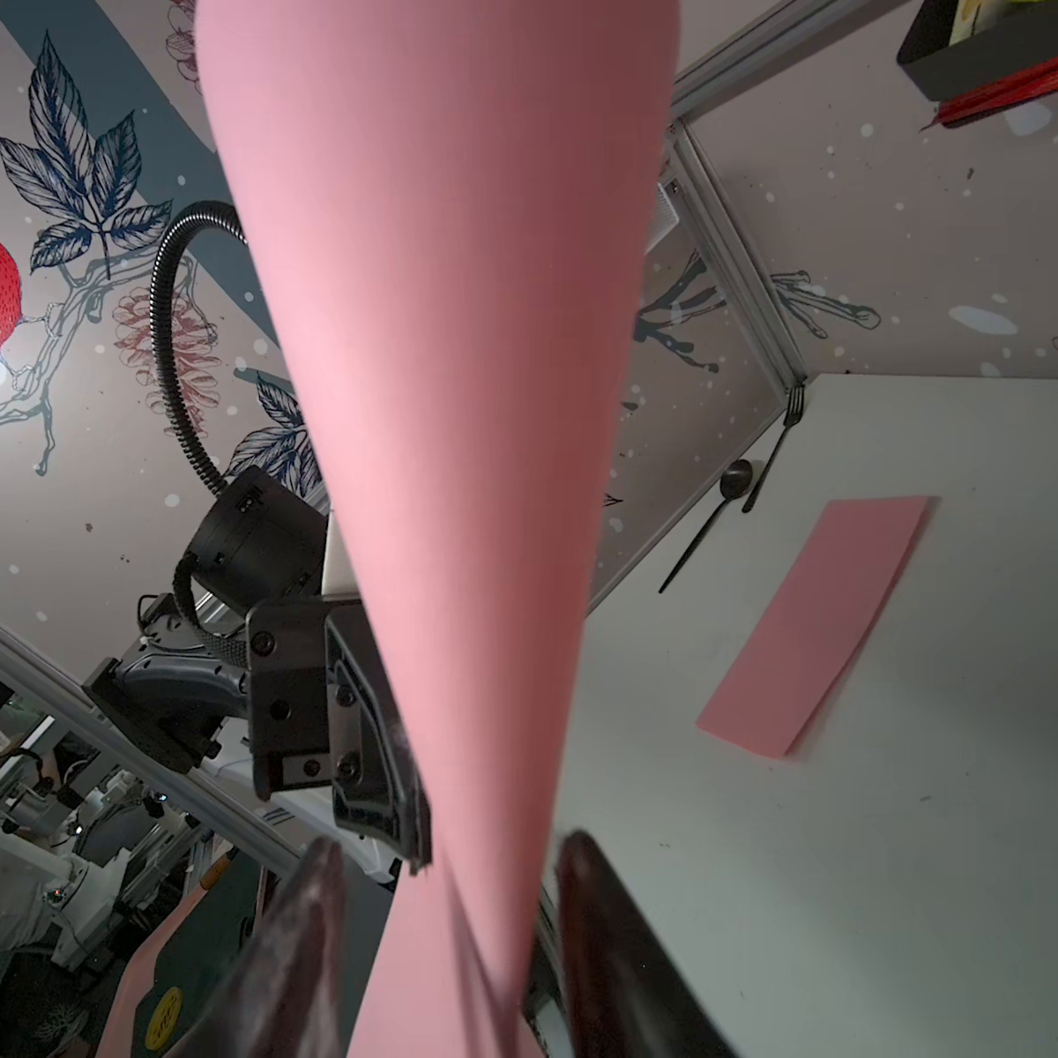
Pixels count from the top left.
### Test: the paper seen at 807,637 width greater than 0.18 meters? Return JSON.
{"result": false}

